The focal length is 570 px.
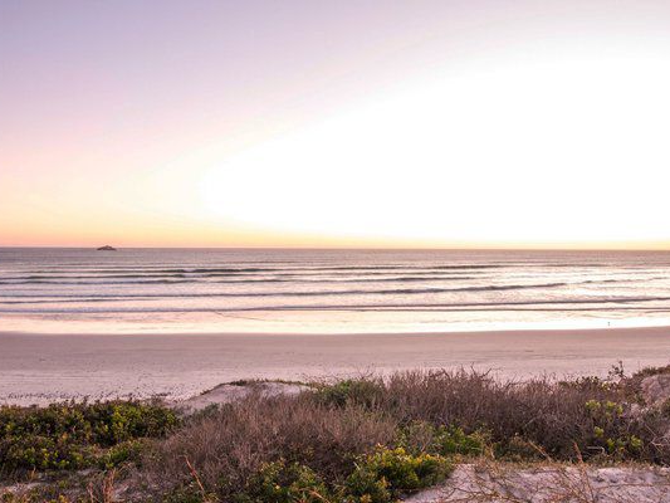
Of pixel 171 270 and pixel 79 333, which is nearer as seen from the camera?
pixel 79 333

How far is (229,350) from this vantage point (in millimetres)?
17286

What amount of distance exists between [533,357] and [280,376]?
710 centimetres

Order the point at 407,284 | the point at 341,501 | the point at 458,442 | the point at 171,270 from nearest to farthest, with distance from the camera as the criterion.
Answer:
1. the point at 341,501
2. the point at 458,442
3. the point at 407,284
4. the point at 171,270

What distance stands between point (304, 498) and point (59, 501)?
1.97 meters

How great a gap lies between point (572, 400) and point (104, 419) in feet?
19.3

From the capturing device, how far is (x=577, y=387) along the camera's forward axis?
790 cm

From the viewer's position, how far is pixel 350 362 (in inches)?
608

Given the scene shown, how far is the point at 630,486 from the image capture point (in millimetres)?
4255

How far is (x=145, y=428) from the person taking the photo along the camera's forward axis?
7.39 metres

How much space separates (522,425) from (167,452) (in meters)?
3.93

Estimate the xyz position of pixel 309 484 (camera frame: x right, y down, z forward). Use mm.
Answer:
(-191, 1820, 4422)

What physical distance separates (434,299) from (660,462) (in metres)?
29.9

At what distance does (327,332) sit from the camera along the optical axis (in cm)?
2161

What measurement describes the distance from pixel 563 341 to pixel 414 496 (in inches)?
616

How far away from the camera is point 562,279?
177 feet

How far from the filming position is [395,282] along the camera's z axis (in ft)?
163

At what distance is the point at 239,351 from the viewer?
17127 mm

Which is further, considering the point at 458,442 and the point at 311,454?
the point at 458,442

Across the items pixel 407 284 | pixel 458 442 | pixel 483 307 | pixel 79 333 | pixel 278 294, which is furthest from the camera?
pixel 407 284

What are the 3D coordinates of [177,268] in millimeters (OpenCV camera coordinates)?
(-20076, 2216, 73734)

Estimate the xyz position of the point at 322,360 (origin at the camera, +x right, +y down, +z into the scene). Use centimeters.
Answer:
(-34, 306, 1591)

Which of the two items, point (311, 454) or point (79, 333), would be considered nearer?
point (311, 454)
